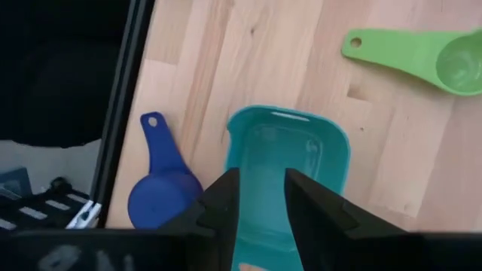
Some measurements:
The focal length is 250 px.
Compute the distance along the gripper's forward axis from the finger tips to the dark blue cup located at (x=160, y=193).
Options: 233 mm | 164 mm | 115 mm | 333 mm
=> 115 mm
what sideways move puts the gripper in line with the dark blue cup located at (x=160, y=193)?
Options: left 92 mm | right 92 mm
=> left 92 mm
Is it an upward or downward move in the gripper's image to point at the dark blue cup located at (x=160, y=193)?
Options: up | down
=> down
